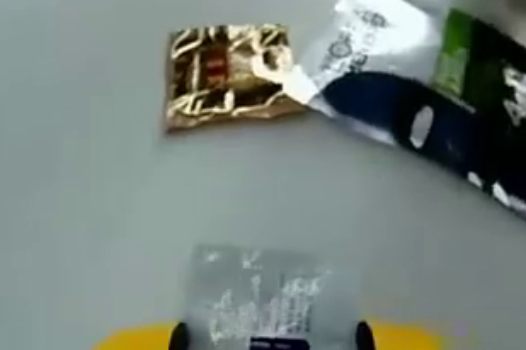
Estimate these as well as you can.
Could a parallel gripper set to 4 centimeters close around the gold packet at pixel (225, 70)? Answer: No
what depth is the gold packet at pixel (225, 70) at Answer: 16.9 centimeters
